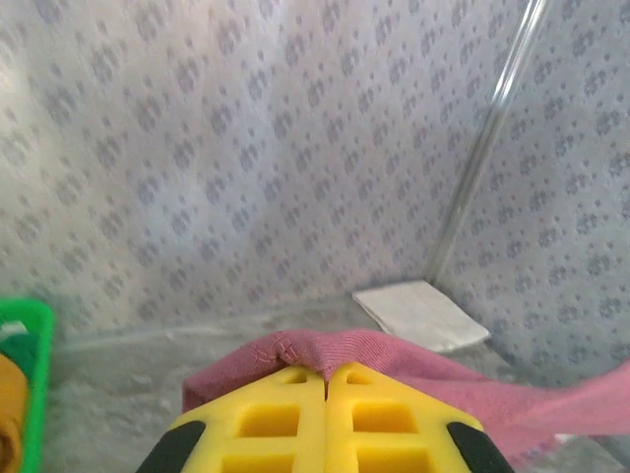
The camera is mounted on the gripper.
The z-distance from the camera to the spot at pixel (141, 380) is 26.1 inches.
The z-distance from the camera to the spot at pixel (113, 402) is 24.3 inches.
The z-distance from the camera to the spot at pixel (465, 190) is 40.4 inches.
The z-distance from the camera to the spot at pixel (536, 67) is 33.5 inches.
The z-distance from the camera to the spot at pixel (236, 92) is 25.7 inches.
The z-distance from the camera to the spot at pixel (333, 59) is 27.7 inches.
